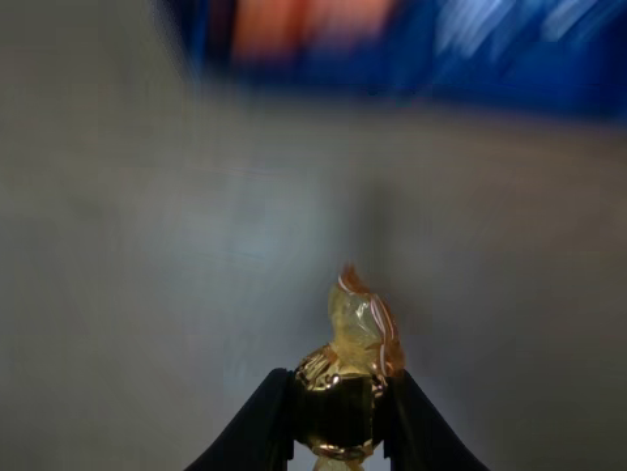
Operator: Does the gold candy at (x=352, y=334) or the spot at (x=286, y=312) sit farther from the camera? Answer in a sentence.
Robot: The spot at (x=286, y=312) is further away.
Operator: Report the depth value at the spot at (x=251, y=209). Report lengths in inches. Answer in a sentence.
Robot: That's 8.9in.
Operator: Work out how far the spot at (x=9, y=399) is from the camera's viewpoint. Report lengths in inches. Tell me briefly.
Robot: 9.3in from the camera.
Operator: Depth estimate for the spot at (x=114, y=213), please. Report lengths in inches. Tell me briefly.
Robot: Around 9.1in.
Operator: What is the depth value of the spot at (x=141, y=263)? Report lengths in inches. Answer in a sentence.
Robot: It's 9.1in away.
